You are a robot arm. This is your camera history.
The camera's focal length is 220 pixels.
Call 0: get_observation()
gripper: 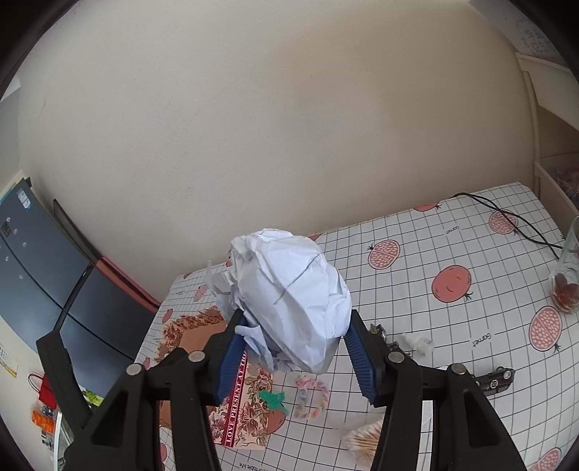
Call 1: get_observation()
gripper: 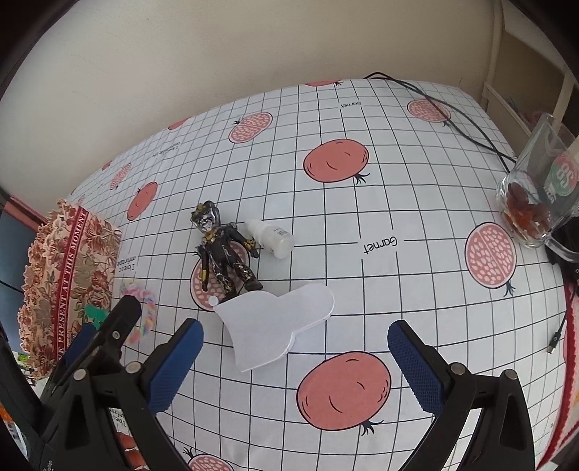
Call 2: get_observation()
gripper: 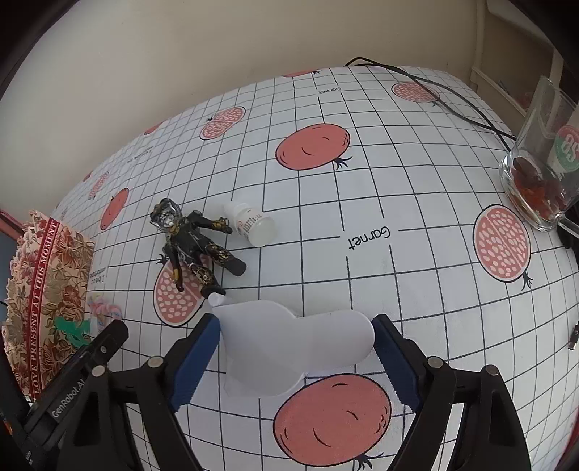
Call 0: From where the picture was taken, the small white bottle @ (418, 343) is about 9.6 inches away.
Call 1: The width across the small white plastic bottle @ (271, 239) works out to 0.8 inches.
